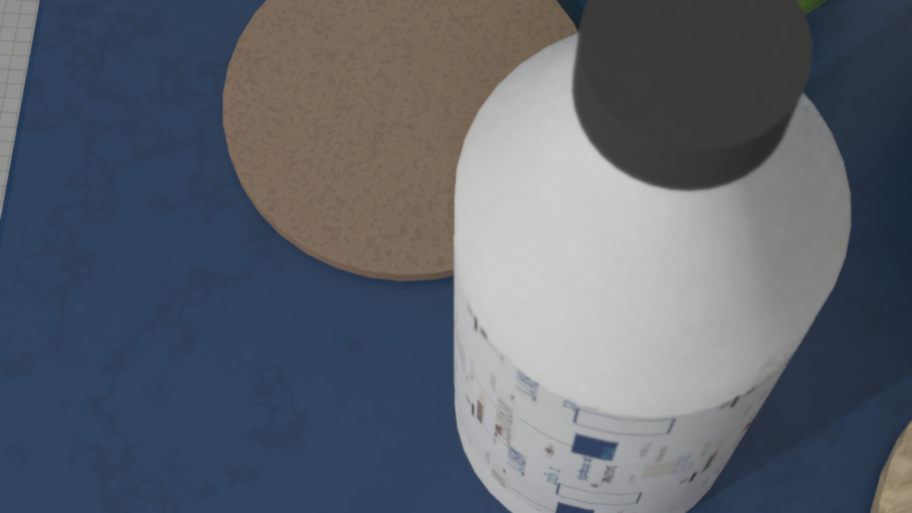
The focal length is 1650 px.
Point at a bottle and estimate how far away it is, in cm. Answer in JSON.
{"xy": [640, 251], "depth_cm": 23.1}
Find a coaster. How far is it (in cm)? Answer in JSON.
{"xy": [370, 119], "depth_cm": 38.4}
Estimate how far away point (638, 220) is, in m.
0.228
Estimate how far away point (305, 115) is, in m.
0.384
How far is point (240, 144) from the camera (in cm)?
38.2
